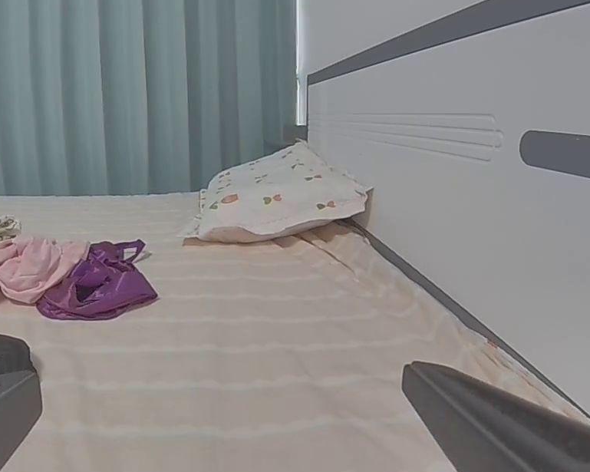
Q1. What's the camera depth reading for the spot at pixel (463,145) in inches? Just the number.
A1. 22

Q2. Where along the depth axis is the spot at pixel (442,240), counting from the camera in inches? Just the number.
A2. 25

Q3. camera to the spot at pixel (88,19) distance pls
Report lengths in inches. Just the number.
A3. 59

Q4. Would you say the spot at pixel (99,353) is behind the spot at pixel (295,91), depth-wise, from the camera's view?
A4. No.

